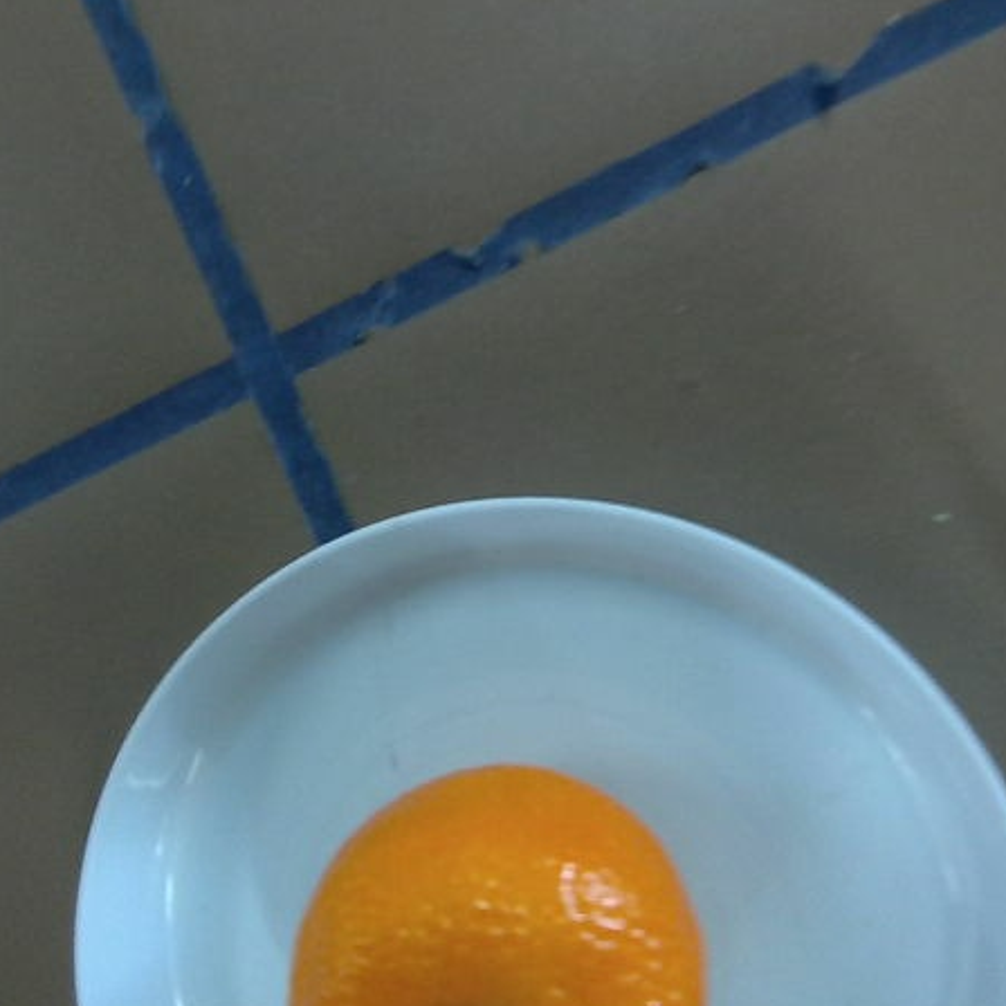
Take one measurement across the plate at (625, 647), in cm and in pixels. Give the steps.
Real span ≈ 16.5 cm
Edges: (117, 757), (986, 757)
Apparent span = 986 − 117 = 869 px
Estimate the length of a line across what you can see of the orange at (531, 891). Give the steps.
Real span ≈ 6.8 cm
Edges: (317, 891), (683, 891)
Apparent span = 683 − 317 = 366 px
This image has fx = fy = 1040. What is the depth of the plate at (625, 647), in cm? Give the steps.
Depth = focal length × real span ÷ apparent span = 1040 × 16.5 ÷ 869 = 19.7 cm
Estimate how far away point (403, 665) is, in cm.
21.6
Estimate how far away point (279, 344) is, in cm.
22.5
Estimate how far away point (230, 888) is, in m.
0.224
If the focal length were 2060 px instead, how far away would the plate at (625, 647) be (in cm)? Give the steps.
Depth = focal length × real span ÷ apparent span = 2060 × 16.5 ÷ 869 = 39.1 cm
